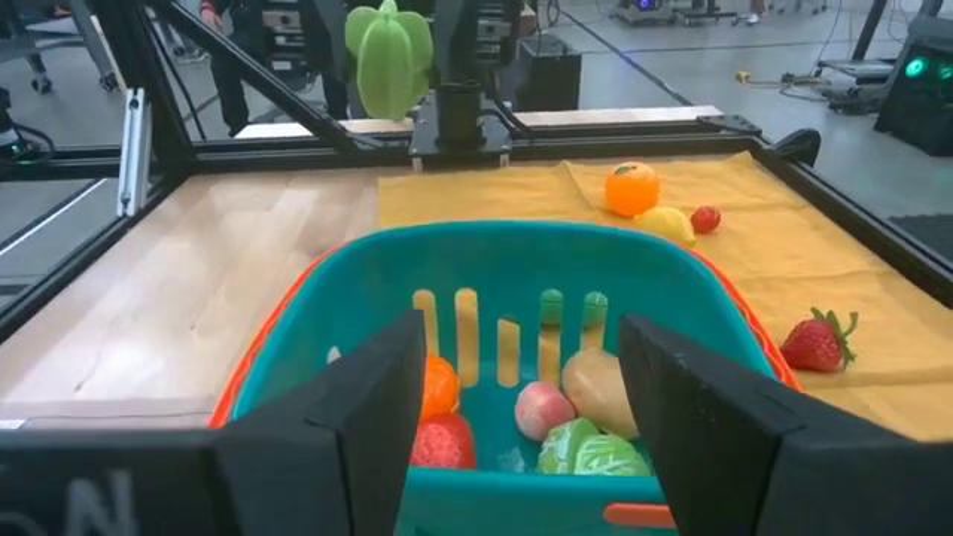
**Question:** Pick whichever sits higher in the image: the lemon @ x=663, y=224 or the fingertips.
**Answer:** the lemon @ x=663, y=224

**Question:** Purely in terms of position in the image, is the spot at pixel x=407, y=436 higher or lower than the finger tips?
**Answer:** lower

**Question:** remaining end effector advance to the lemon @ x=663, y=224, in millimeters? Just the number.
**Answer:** 307

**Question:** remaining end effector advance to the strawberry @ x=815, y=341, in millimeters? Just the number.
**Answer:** 181

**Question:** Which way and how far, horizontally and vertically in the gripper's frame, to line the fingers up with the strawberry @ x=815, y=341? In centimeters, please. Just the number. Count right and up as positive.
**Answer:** +20.9, -9.9

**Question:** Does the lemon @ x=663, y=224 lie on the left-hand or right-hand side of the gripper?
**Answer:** right

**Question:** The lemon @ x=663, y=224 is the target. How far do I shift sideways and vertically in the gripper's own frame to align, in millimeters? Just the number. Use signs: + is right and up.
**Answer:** +149, -55

